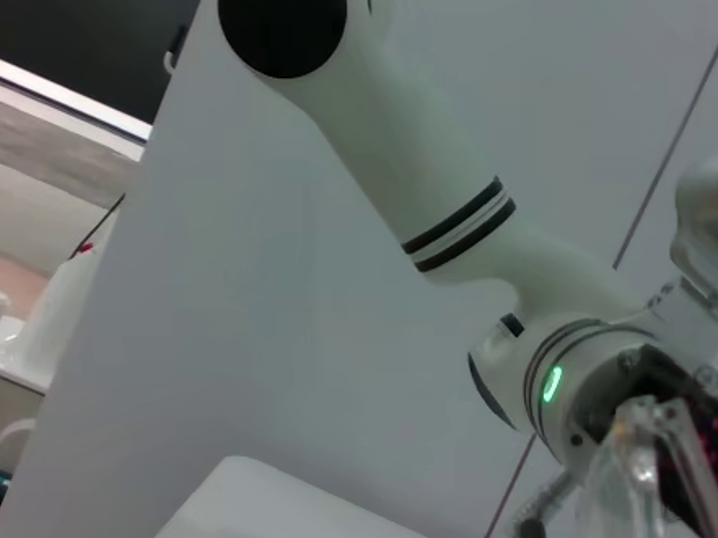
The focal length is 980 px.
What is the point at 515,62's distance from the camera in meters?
0.757

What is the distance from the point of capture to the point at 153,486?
0.828 metres

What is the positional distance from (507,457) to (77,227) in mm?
3297

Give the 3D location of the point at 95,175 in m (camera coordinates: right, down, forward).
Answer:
(-1.123, -0.400, 4.260)

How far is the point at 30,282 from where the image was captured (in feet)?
10.845

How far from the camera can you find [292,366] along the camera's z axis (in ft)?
2.631

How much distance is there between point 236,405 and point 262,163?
19.8cm

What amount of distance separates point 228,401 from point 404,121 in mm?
401

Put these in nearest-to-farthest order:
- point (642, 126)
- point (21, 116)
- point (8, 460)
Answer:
point (642, 126) < point (8, 460) < point (21, 116)

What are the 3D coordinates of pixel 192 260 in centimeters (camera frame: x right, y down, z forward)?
(-13.4, -0.7, 80.2)

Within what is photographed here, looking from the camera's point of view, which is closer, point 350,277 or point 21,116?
point 350,277

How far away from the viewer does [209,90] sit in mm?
784

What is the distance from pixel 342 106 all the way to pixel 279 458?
0.419 metres

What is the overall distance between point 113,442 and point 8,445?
1.262 m

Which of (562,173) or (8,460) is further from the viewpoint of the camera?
(8,460)

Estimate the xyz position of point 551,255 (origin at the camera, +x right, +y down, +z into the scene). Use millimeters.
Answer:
(101, -7, 513)

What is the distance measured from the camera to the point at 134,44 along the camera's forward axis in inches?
170.81

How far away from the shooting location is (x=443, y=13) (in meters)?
0.758

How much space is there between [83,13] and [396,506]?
396.4 centimetres

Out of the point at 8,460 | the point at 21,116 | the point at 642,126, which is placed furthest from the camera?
the point at 21,116

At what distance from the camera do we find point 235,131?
785 millimetres

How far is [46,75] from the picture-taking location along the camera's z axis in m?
4.385

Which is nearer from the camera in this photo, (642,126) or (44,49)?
(642,126)
